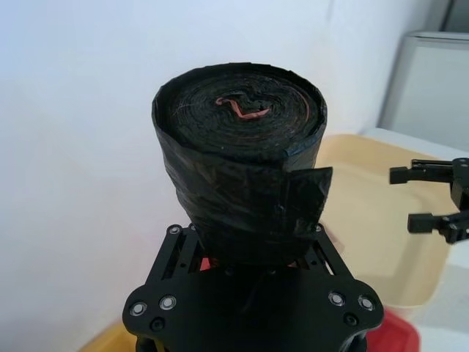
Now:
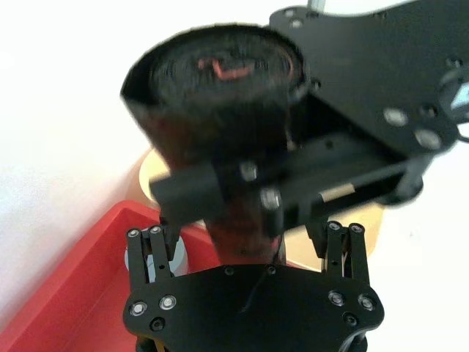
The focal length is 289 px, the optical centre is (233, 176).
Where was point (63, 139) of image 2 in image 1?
hidden
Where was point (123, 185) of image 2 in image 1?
hidden
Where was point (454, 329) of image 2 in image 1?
out of view
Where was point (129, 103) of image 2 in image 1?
moved
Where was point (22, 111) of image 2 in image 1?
hidden
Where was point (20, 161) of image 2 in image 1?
hidden
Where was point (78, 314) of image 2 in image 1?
hidden
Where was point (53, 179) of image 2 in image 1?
hidden
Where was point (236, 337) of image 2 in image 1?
moved
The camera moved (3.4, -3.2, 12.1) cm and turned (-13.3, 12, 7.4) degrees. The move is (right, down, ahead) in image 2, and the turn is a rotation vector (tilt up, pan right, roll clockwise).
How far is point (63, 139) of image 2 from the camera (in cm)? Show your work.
In image 1: hidden, so can't triangulate
Depth by eye ≈ 23.1 cm
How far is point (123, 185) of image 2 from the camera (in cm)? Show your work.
In image 1: hidden, so can't triangulate
Depth by eye ≈ 31.6 cm
